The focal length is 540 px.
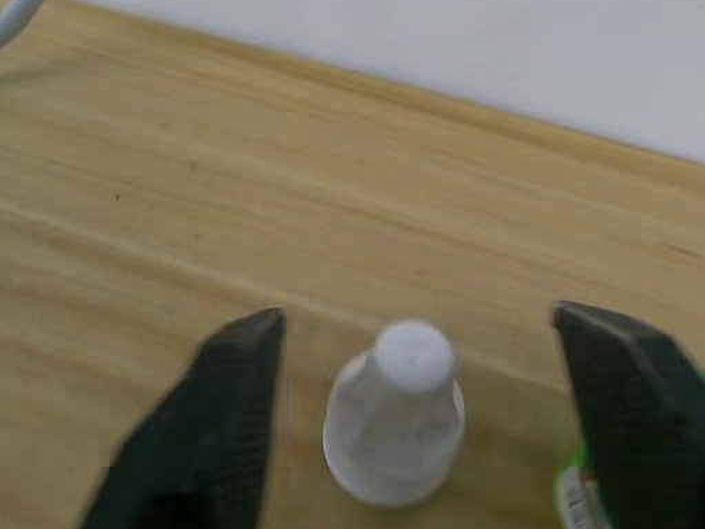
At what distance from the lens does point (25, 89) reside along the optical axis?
185 millimetres

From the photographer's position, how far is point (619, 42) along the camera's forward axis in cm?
18.0

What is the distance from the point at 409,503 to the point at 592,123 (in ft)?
0.532

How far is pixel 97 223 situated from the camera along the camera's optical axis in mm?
152

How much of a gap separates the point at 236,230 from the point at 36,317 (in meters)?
0.054

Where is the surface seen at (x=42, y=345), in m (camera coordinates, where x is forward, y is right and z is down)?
(0.127, -0.071, 0.019)

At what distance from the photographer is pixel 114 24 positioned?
8.46 inches

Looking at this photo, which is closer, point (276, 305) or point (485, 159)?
point (276, 305)

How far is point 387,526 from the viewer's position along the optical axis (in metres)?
0.104

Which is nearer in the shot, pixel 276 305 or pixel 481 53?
pixel 276 305

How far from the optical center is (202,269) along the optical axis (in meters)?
0.147

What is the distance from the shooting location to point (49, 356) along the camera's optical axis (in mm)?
125

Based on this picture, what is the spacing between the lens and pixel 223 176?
0.170 m

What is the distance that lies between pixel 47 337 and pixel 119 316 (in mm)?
16

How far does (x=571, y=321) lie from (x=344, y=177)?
0.101 meters

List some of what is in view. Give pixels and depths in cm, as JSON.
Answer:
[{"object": "small white cap", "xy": [414, 356], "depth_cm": 9.0}]

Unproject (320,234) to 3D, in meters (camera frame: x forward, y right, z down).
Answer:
(0.162, -0.009, -0.009)

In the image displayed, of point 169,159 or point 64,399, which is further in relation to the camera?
point 169,159
